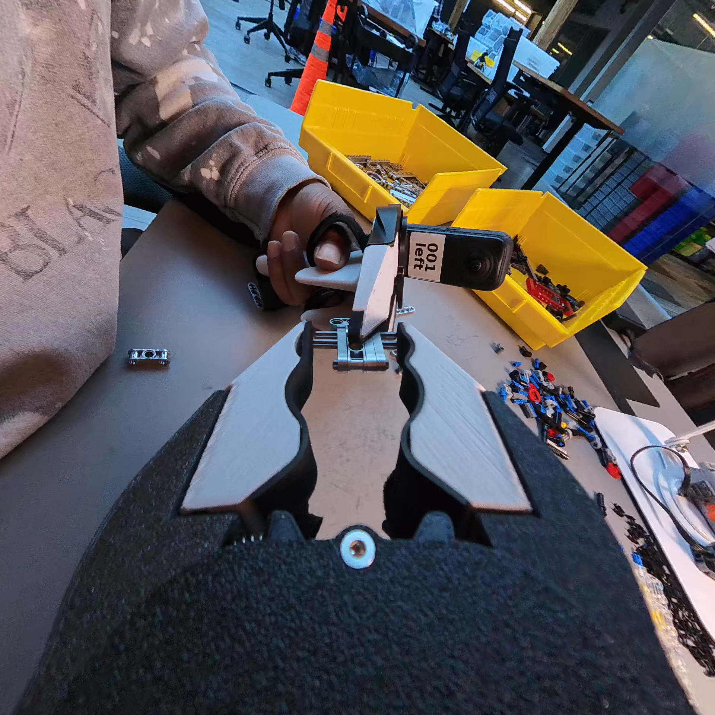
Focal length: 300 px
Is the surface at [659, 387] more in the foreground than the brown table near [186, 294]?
No
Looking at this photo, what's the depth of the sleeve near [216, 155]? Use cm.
It's roughly 26.3 centimetres from the lens.
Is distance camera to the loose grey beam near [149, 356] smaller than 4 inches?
No
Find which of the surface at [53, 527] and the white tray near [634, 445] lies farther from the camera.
I think the white tray near [634, 445].
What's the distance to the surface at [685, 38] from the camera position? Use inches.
144.2 inches or so.
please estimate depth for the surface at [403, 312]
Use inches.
Looks like 13.2 inches.
